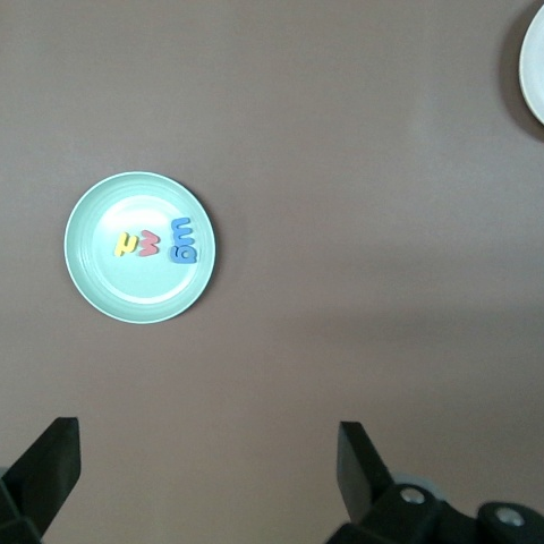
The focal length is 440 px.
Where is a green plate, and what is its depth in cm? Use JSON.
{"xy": [137, 297], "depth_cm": 60.4}
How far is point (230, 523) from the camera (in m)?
0.654
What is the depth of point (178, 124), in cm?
57.8
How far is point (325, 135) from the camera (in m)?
0.575
